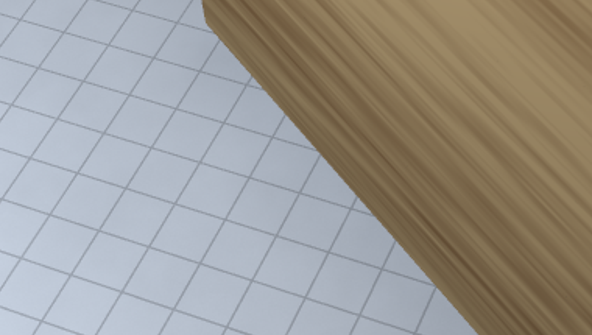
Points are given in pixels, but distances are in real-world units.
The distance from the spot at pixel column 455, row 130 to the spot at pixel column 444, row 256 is 8.3 cm.
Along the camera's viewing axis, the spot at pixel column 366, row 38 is 54.5 cm out.
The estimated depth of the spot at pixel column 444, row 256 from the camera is 58.5 cm.
